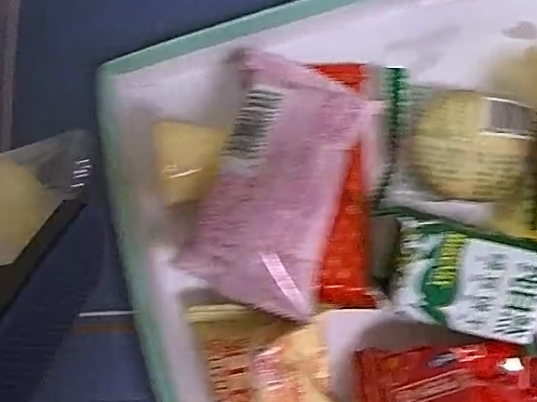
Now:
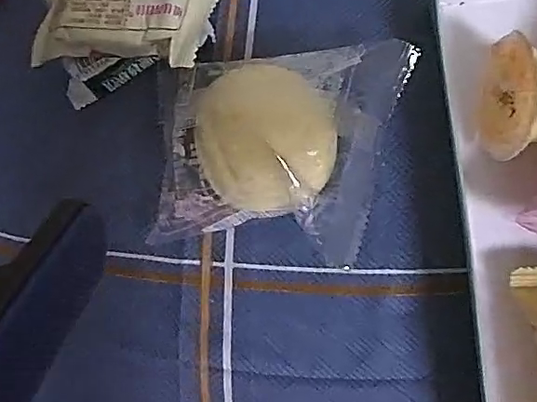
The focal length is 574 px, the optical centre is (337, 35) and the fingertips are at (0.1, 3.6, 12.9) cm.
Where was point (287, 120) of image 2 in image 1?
[10, 204]
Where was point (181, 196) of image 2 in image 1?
out of view
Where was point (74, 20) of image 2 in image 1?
out of view
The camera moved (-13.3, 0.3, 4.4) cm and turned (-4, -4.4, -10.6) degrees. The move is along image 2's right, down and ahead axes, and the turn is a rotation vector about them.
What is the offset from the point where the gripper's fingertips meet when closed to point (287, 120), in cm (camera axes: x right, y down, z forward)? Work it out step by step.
Same point in image 1: (10, 204)
Lens distortion: too large to triangulate
Depth ≈ 20.0 cm
Right of the camera = (x - centre x) * depth / focal length = (287 - 337) * 20.0 / 574 = -1.7 cm
Down from the camera = (y - centre y) * depth / focal length = (120 - 35) * 20.0 / 574 = 3.0 cm
From the fingertips = (right, down, depth) - fingertips = (-1.7, 3.0, 20.0) - (0.1, 3.6, 12.9) = (-1.8, -0.6, 7.1) cm
Between the fingers? no
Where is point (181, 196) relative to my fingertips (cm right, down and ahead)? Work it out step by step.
Same point in image 1: out of view, so can't triangulate
Depth ≈ 20.3 cm
Right of the camera ≈ -5.8 cm
Down from the camera ≈ 6.0 cm
From the fingertips = (right, down, depth) - fingertips = (-5.8, 6.0, 20.3) - (0.1, 3.6, 12.9) = (-5.9, 2.4, 7.4) cm
Between the fingers? no
